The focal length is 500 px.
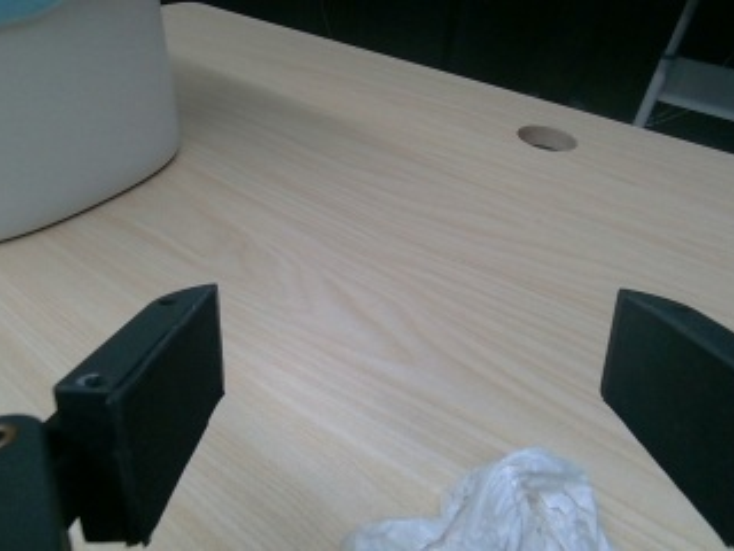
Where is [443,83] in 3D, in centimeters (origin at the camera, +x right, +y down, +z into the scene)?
(7.6, -19.0, 49.5)

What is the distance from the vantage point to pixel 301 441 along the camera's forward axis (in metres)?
0.189

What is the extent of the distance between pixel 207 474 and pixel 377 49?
161.8cm

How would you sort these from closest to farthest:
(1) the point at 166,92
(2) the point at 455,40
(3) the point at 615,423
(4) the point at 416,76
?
(3) the point at 615,423
(1) the point at 166,92
(4) the point at 416,76
(2) the point at 455,40

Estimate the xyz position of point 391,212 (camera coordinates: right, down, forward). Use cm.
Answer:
(1.5, -3.9, 31.2)

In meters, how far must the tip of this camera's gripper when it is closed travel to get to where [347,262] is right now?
0.162

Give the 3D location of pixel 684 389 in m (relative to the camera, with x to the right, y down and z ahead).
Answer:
(0.050, 0.018, 0.077)

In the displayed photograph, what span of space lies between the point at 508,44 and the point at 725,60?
0.712m

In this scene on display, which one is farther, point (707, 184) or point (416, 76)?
point (416, 76)

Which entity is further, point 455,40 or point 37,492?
point 455,40

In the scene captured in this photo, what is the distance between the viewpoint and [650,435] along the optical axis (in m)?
0.086

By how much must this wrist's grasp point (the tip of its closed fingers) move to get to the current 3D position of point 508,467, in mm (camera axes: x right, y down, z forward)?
(44, 62, 70)

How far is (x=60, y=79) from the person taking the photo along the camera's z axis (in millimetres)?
252

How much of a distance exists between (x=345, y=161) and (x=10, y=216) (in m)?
0.205

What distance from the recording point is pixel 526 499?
17.4cm

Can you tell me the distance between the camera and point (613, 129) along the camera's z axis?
0.437m

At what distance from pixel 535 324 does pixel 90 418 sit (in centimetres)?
21.8

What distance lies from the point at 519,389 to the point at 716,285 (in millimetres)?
152

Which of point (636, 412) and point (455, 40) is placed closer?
point (636, 412)

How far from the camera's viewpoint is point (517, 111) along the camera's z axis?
455 millimetres

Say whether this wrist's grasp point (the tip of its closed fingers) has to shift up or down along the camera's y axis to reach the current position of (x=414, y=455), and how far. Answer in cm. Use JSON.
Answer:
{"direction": "down", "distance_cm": 5.9}

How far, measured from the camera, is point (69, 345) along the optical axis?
217 millimetres

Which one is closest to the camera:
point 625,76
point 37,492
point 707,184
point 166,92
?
point 37,492

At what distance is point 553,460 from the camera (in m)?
0.185

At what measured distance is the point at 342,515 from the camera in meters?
0.169

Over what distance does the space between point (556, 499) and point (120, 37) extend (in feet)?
1.010

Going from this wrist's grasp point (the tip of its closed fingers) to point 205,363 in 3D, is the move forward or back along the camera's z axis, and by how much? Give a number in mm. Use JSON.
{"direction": "back", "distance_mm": 24}
